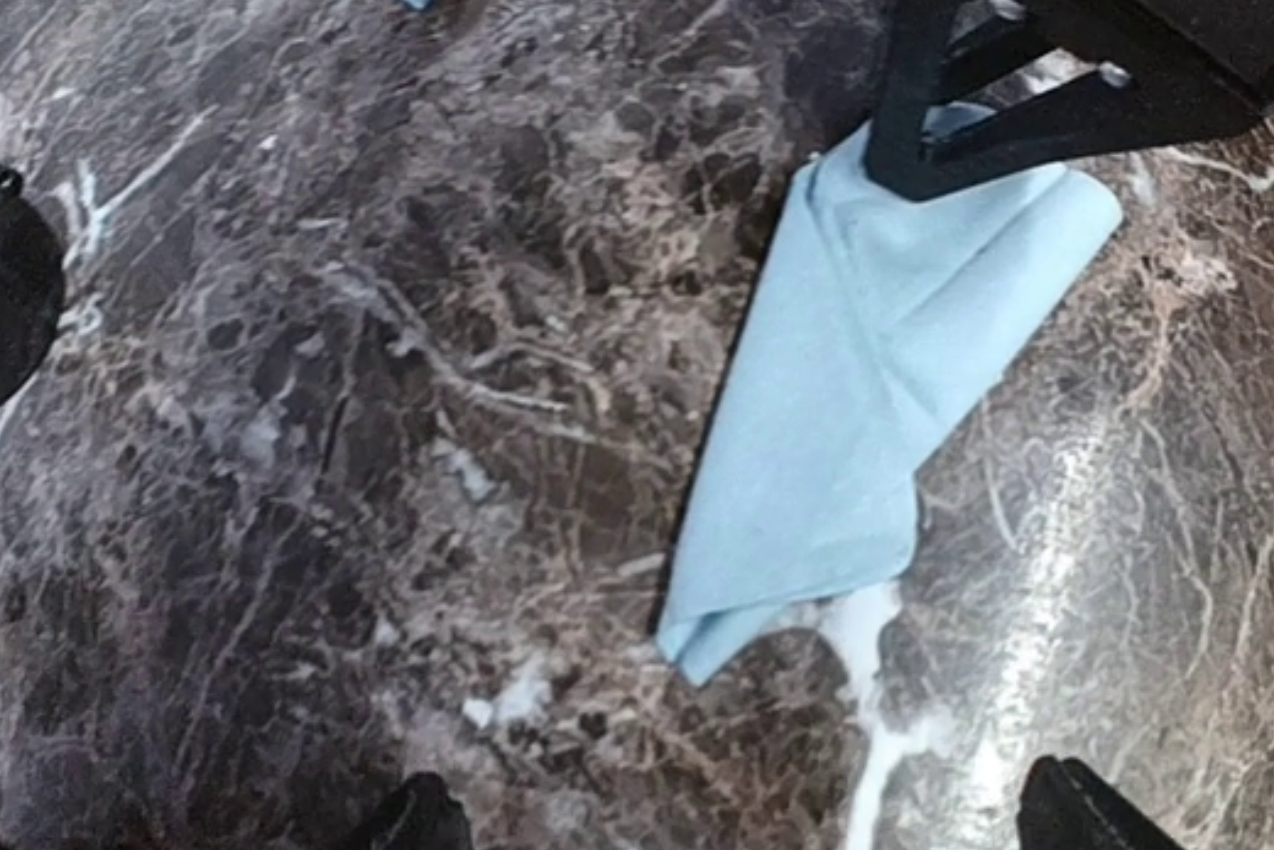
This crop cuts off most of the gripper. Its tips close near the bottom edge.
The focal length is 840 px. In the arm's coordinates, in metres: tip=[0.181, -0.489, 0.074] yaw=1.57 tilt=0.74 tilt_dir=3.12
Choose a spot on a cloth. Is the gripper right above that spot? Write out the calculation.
Cloth: pixel (893, 307)
Spot straight below the gripper: (742, 755)
Gap right in the picture ≈ 0.033 m
Gap up in the picture ≈ 0.088 m
Picture right, in the arm's axes = (cos(yaw), sin(yaw)) = (cos(1.57), sin(1.57)) = (0.001, 1.000)
Picture up, in the arm's axes = (-sin(yaw), cos(yaw)) = (-1.000, 0.001)
Move = gap right × picture right + gap up × picture up = 0.033 × (0.001, 1.000) + 0.088 × (-1.000, 0.001) = (-0.088, 0.033) m
New position = tip + move = (0.181, -0.489) + (-0.088, 0.033) = (0.093, -0.456) m
Length of the move = √((-0.088)² + 0.033²) = 0.094 m
Lined up (within 0.02 m)? 0.094 ≥ 0.02, so no
